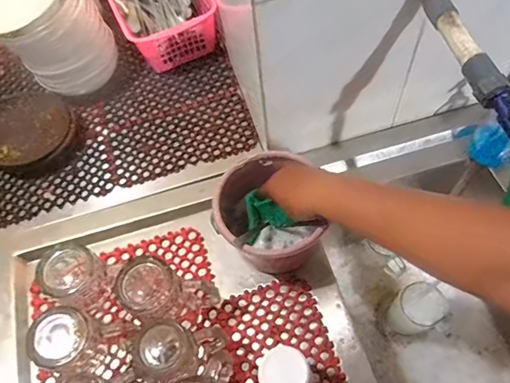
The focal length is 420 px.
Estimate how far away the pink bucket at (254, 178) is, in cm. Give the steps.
Endpoints: (268, 150), (267, 274)
Physical span ~ 19.7 cm
Span in pixels = sqrt((268 - 267)**2 + (274 - 150)**2) = 124 px
Distance = focal length * physical span / span in pixels = 420 * 19.7 / 124 = 66.7 cm
